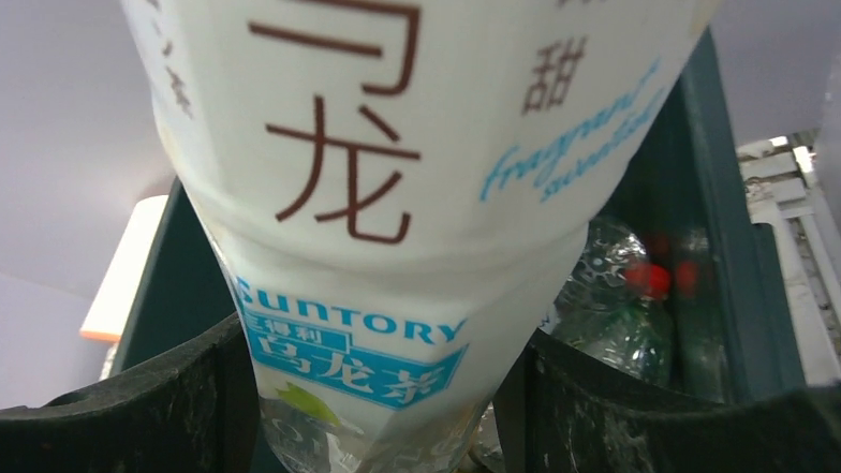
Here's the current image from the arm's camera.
After a left-right mirror of this image, would the part of the bin seen at (749, 305) sit in the right or left half? left
If I pad the canvas so the bin seen at (749, 305) ends up centred, which side needs the extra padding, right or left? right
